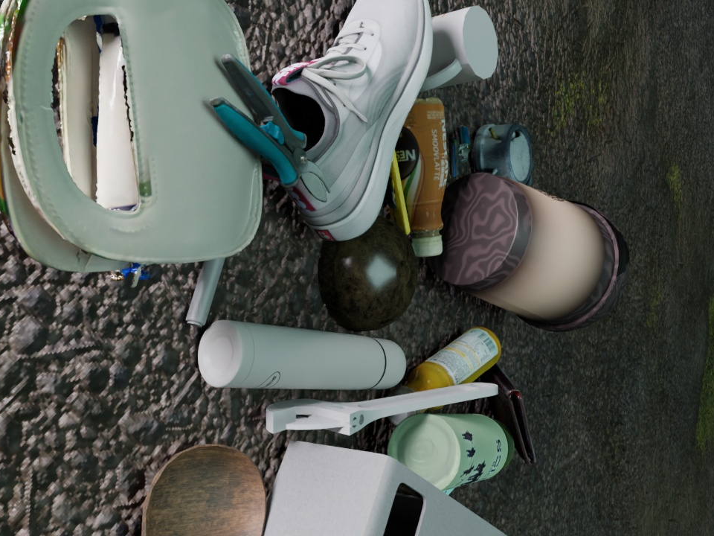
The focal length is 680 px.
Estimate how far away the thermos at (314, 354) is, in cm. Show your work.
Edge pixels: (197, 353), (405, 360)
True size across the line of sight ~ 18.6 cm
Size in the image = sqrt((405 - 197)**2 + (360 - 353)**2) = 208 px
Depth = focal length * true size / size in the image = 680 * 18.6 / 208 = 60.8 cm
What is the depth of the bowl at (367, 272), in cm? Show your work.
Edge pixels: (379, 215), (379, 328)
True size across the line of sight ~ 11.3 cm
Size in the image = 328 - 215 = 113 px
Depth = focal length * true size / size in the image = 680 * 11.3 / 113 = 68.0 cm
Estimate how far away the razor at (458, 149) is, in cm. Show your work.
Edge pixels: (460, 126), (461, 176)
True size across the line of sight ~ 5.8 cm
Size in the image = sqrt((461 - 460)**2 + (176 - 126)**2) = 50 px
Depth = focal length * true size / size in the image = 680 * 5.8 / 50 = 78.9 cm
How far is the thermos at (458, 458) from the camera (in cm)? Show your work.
Edge pixels: (387, 453), (513, 453)
True size across the line of sight ~ 13.9 cm
Size in the image = 513 - 387 = 126 px
Depth = focal length * true size / size in the image = 680 * 13.9 / 126 = 75.0 cm
